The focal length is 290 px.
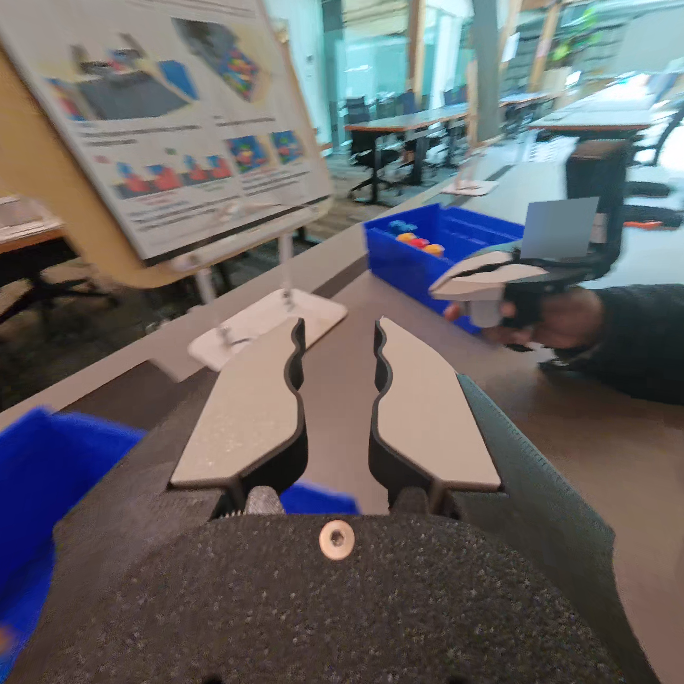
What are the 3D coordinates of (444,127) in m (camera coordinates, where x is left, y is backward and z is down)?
(-1.368, -3.820, -2.853)

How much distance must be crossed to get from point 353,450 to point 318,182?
374 mm

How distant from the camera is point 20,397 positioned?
53.32 inches

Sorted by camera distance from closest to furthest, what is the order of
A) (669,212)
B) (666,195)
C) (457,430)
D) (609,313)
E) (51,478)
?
(457,430) < (51,478) < (609,313) < (669,212) < (666,195)

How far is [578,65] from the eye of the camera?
4640 mm

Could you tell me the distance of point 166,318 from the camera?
5.331ft

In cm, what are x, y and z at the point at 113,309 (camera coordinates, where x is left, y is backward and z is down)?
(152.1, -191.0, -21.9)

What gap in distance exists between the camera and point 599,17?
4301 millimetres

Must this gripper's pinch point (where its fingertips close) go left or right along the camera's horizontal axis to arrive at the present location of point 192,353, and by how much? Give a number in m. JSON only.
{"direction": "left", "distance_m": 0.227}

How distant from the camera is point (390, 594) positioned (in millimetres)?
43

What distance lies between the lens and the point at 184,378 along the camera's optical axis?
0.405 metres

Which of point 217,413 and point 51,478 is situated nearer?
point 217,413

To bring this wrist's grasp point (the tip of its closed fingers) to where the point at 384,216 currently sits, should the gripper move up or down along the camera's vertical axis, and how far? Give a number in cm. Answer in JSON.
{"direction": "up", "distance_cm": 40.1}

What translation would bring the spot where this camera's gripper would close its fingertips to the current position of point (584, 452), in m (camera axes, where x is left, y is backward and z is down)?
(-0.248, -0.148, 0.122)

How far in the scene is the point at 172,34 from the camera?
0.283 m

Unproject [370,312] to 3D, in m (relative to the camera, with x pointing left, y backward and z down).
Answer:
(-0.050, -0.503, -0.052)

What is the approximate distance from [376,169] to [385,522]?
370.9 centimetres

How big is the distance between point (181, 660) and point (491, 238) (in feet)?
2.120

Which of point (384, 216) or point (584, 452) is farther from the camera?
point (384, 216)

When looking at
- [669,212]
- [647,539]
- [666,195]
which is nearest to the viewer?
[647,539]

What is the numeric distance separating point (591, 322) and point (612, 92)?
5.584 meters

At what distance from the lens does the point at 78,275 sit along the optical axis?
2.350 m

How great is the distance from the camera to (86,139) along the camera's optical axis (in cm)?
24.4

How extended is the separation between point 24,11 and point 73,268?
3051mm

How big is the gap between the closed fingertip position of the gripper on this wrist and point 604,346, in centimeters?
32.0

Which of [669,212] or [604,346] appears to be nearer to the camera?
[604,346]

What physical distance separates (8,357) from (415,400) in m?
2.401
